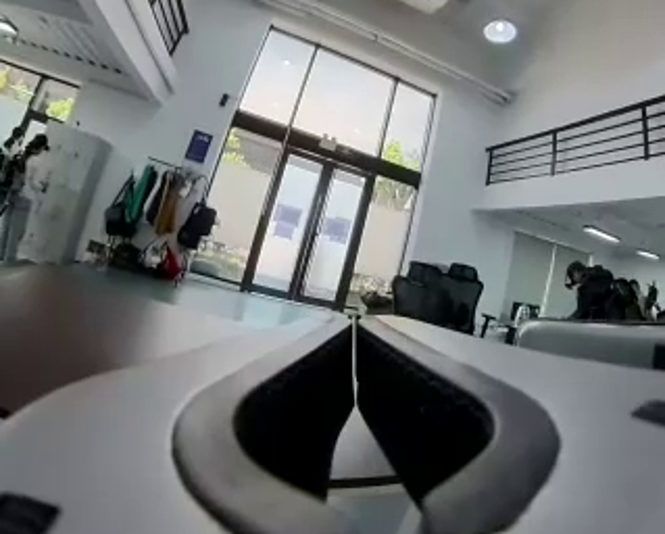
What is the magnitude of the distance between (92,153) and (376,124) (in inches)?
183.30

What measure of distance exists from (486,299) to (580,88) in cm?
435.2

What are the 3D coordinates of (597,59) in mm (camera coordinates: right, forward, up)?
(4238, 3223, 2941)

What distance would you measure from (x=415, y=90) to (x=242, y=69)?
343.0 centimetres

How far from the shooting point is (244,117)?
4.670 metres

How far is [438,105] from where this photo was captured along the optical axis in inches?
209.51

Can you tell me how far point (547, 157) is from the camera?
438.0 centimetres

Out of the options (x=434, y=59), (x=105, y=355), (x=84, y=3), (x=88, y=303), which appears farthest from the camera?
(x=434, y=59)

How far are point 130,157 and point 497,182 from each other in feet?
20.754

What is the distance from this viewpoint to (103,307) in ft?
3.030

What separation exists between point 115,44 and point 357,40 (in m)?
4.125

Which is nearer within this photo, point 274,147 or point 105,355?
point 105,355

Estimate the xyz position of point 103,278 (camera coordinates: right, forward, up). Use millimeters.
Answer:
(-2717, 3466, -289)

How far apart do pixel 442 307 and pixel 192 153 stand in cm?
399.4

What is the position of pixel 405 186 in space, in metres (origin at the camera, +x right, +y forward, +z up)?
(1.372, 5.667, 1.463)

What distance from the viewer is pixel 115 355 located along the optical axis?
71.4 centimetres

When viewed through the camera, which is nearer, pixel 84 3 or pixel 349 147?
pixel 84 3

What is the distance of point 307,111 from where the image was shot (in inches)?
195.11

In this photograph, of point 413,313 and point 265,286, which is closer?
point 413,313

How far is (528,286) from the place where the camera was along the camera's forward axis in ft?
21.341

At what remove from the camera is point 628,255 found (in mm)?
5892

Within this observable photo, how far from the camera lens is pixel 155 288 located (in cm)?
381.7

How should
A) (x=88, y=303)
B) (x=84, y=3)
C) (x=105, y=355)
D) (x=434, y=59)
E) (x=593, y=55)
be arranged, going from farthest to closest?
1. (x=434, y=59)
2. (x=593, y=55)
3. (x=84, y=3)
4. (x=88, y=303)
5. (x=105, y=355)
